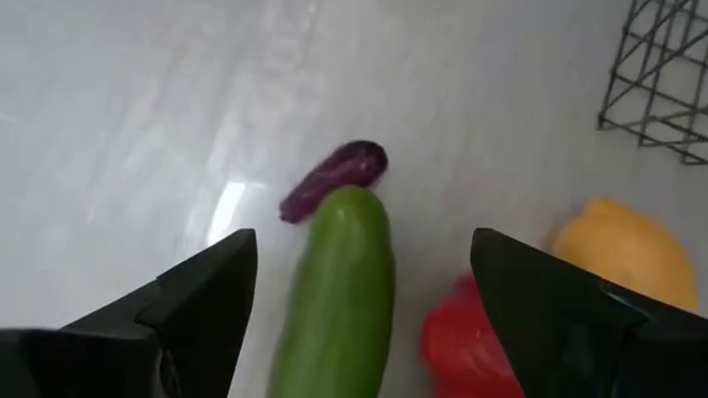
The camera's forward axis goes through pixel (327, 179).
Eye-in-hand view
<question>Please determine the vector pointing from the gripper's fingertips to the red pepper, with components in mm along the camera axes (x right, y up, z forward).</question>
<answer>(42, -49, 42)</answer>
